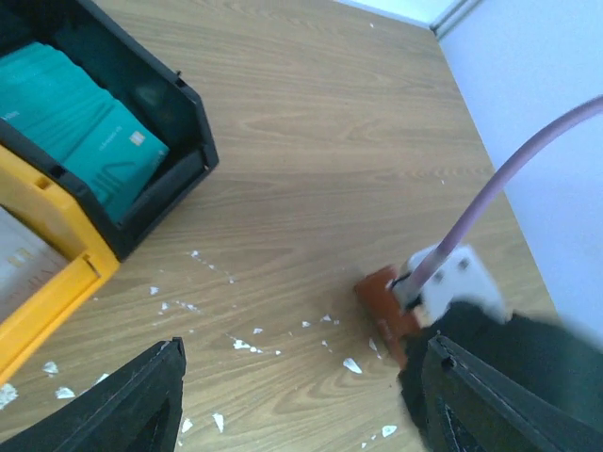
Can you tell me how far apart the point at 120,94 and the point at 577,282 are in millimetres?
692

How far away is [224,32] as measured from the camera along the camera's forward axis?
423 mm

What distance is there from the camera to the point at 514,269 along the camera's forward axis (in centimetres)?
55.9

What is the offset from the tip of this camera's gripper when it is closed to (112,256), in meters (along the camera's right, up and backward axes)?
(-0.127, 0.016, -0.153)

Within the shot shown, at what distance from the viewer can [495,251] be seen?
21.55 inches

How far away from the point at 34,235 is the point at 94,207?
6.5 cm

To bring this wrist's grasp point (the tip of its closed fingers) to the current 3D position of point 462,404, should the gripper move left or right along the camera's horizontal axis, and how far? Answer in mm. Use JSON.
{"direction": "right", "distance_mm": 33}

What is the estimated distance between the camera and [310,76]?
47.2cm

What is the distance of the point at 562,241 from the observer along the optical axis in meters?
0.602

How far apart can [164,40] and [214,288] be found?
262 mm

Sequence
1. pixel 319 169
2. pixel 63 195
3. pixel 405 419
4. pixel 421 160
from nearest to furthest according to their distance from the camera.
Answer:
pixel 63 195 < pixel 405 419 < pixel 319 169 < pixel 421 160

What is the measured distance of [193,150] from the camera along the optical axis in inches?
12.04

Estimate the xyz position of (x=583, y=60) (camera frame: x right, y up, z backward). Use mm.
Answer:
(430, 257, -555)

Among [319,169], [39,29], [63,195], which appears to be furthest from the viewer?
[319,169]

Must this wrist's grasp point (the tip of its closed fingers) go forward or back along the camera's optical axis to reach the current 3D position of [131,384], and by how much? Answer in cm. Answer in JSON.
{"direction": "back", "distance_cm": 2.4}

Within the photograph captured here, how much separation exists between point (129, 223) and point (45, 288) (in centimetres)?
6.3

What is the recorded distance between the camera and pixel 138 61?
271 millimetres

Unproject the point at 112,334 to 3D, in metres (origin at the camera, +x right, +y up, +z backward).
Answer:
(-0.136, -0.076, -0.266)

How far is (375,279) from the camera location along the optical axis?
363 millimetres

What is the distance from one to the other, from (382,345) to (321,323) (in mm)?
78

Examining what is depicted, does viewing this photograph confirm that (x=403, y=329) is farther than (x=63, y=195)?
Yes

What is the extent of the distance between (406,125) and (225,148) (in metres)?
0.298

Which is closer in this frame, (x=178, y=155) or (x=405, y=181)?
(x=178, y=155)

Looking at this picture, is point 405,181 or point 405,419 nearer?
point 405,419

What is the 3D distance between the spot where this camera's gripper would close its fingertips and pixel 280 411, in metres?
0.243

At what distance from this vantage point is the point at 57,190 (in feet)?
0.681

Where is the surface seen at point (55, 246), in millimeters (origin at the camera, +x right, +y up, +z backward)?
(-172, -11, -258)
